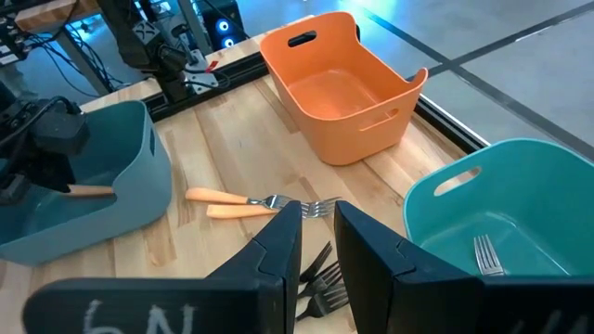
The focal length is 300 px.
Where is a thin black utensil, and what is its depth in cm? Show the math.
Pixel: (308, 275)
Endpoints: (302, 282), (332, 246)
Apparent size = sqrt((332 - 302)**2 + (282 - 246)**2) = 47 px
Real size ~ 5.9 cm
Distance = focal length * real size / apparent size = 300 * 5.9 / 47 = 37.7 cm
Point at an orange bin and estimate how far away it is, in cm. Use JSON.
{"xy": [349, 101], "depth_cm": 56.7}
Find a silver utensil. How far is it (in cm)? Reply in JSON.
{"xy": [487, 260], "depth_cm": 34.7}
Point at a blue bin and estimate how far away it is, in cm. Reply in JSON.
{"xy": [522, 203], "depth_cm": 35.0}
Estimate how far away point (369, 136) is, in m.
0.428
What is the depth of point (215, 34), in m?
1.977
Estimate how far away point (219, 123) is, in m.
0.600
